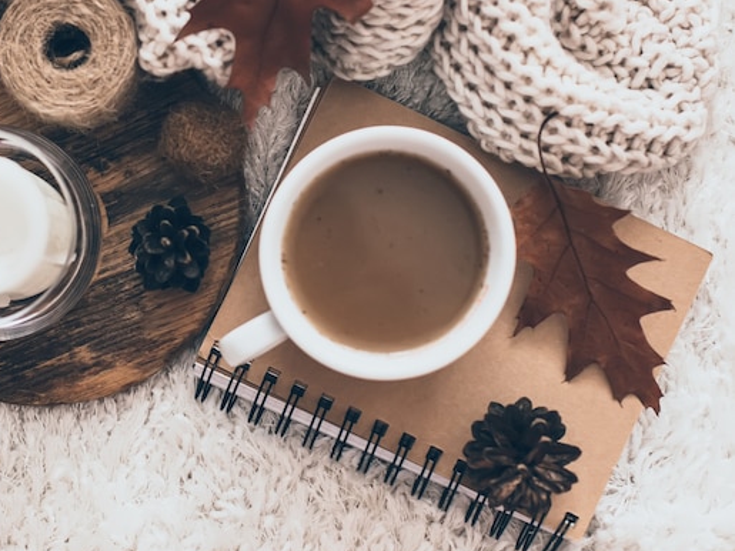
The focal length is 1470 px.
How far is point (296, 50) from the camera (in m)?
0.583
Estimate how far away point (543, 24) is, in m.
0.598
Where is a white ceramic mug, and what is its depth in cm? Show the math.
Pixel: (354, 354)
Opposite edges: (223, 354), (497, 189)
Size in the image = sqrt((497 - 223)^2 + (354 - 189)^2) = 320 px
Actual size: about 12.7 cm
Depth = focal length * actual size / size in the image = 1470 * 12.7 / 320 = 58.3 cm
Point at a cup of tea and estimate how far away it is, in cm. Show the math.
Pixel: (380, 254)
Opposite edges: (223, 354), (497, 186)
Size in the image = sqrt((497 - 223)^2 + (354 - 186)^2) = 321 px
Actual size: about 13.0 cm
Depth = focal length * actual size / size in the image = 1470 * 13.0 / 321 = 59.5 cm
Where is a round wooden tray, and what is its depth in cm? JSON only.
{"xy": [116, 290], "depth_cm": 62.7}
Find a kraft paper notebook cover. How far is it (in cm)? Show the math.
Pixel: (457, 388)
Opposite edges: (213, 324), (641, 406)
Size in the image = sqrt((641 - 213)^2 + (406 - 324)^2) = 436 px
Actual size: about 18.4 cm
Depth = focal length * actual size / size in the image = 1470 * 18.4 / 436 = 62.0 cm
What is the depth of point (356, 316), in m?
0.597
